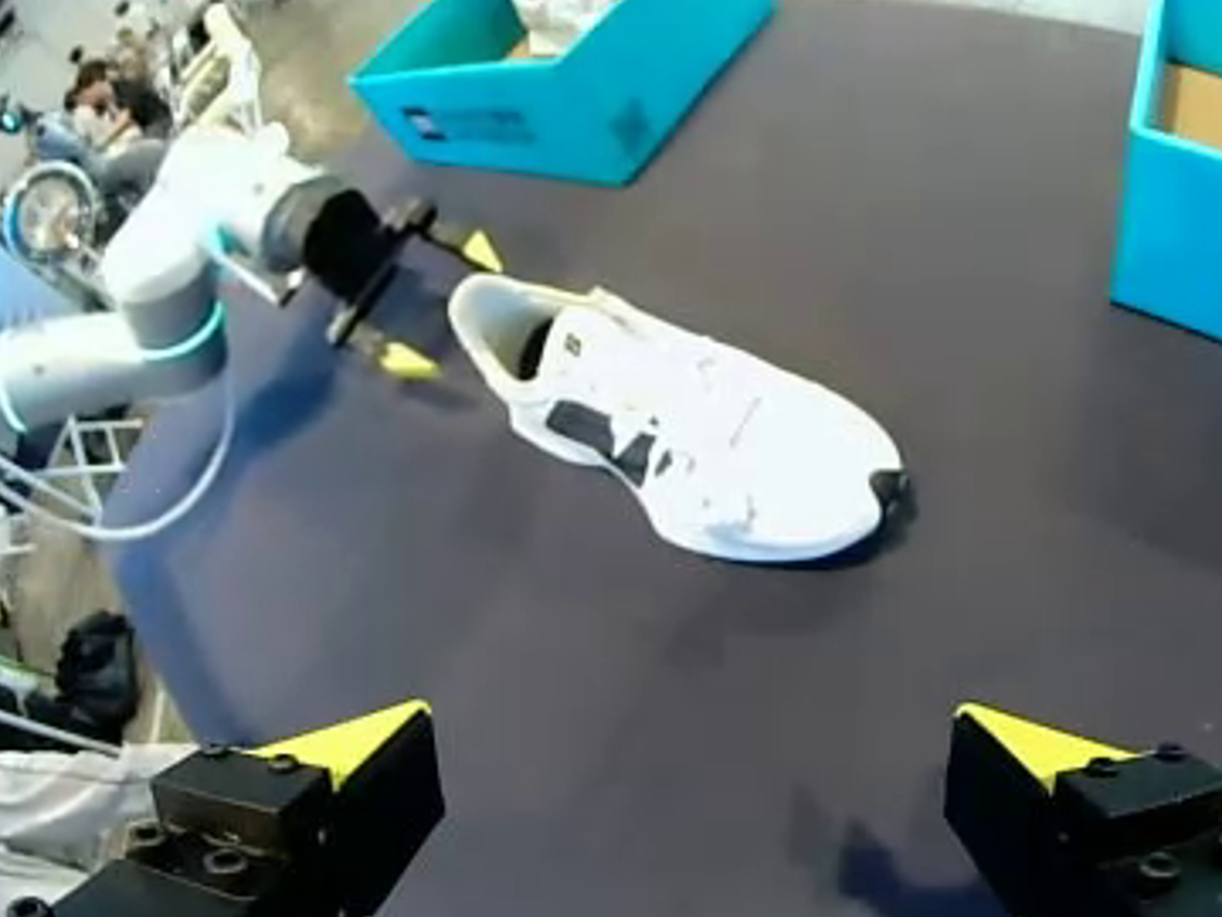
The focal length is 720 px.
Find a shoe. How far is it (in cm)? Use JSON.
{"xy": [677, 412], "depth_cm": 37.7}
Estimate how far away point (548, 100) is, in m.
0.528
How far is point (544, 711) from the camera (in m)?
0.412
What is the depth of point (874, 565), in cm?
38.3
